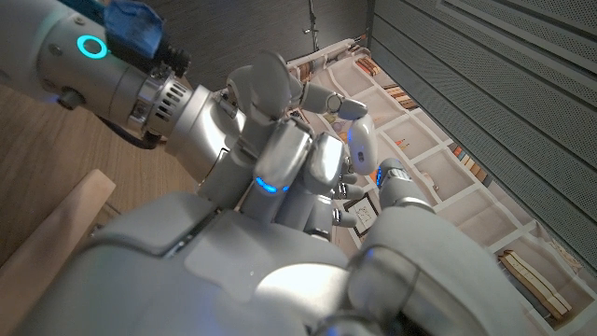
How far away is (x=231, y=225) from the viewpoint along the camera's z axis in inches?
2.74

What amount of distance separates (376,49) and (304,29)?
0.789 metres

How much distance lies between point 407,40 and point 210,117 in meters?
2.068

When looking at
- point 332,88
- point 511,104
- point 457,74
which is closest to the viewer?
point 332,88

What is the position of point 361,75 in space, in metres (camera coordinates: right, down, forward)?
(0.292, -0.458, 1.029)

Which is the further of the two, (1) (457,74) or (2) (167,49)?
(1) (457,74)

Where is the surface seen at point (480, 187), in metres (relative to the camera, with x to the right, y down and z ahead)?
(0.587, 0.037, 0.682)

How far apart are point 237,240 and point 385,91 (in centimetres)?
104.3

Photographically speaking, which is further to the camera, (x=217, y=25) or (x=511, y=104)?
(x=217, y=25)

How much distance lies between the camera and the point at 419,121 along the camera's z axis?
2.760 ft

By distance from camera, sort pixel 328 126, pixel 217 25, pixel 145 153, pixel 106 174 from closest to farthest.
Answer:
pixel 106 174
pixel 145 153
pixel 328 126
pixel 217 25

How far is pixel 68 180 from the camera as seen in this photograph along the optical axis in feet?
0.728

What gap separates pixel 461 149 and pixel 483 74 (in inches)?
33.43

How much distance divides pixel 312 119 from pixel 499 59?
1.121 m

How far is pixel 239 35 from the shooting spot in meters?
1.744

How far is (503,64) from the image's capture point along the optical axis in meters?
1.135

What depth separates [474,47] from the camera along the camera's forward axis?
49.14 inches

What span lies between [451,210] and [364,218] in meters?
0.270

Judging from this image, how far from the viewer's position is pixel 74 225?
0.198m

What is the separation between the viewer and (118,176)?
290 millimetres

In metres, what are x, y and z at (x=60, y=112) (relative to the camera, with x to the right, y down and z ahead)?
(-0.281, -0.067, 0.241)

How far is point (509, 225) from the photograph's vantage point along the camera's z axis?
2.034ft

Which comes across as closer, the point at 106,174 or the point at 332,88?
the point at 106,174
